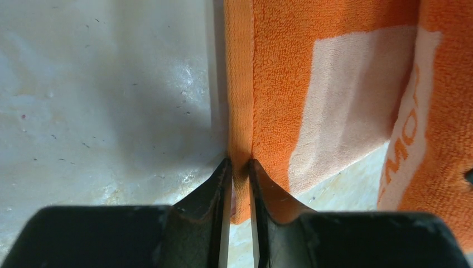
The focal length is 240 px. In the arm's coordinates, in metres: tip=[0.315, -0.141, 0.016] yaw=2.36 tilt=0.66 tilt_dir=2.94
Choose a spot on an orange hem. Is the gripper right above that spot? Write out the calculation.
Orange hem: pixel (239, 162)
Spot straight below the gripper: (240, 165)
Offset right in the picture ≈ -0.001 m
Offset up in the picture ≈ 0.004 m
Picture right, in the arm's axes = (cos(yaw), sin(yaw)) = (cos(2.36), sin(2.36)) = (-0.710, 0.704)
Picture up, in the arm's axes = (-sin(yaw), cos(yaw)) = (-0.704, -0.710)
Move = offset right × picture right + offset up × picture up = -0.001 × (-0.710, 0.704) + 0.004 × (-0.704, -0.710) = (-0.002, -0.004) m
Goal = tip + move = (0.315, -0.141) + (-0.002, -0.004) = (0.313, -0.145) m
Length of the move = √((-0.002)² + (-0.004)²) = 0.004 m
Lined up (within 0.02 m)? 0.004 < 0.02, so yes
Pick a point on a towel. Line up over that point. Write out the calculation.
Towel: pixel (279, 84)
Spot straight below the gripper: (240, 165)
Offset right in the picture ≈ 0.026 m
Offset up in the picture ≈ 0.048 m
Picture right, in the arm's axes = (cos(yaw), sin(yaw)) = (cos(2.36), sin(2.36)) = (-0.710, 0.704)
Picture up, in the arm's axes = (-sin(yaw), cos(yaw)) = (-0.704, -0.710)
Move = offset right × picture right + offset up × picture up = 0.026 × (-0.710, 0.704) + 0.048 × (-0.704, -0.710) = (-0.052, -0.016) m
Goal = tip + move = (0.315, -0.141) + (-0.052, -0.016) = (0.263, -0.157) m
Length of the move = √((-0.052)² + (-0.016)²) = 0.054 m
Already lined up (within 0.02 m)? 0.054 ≥ 0.02, so no
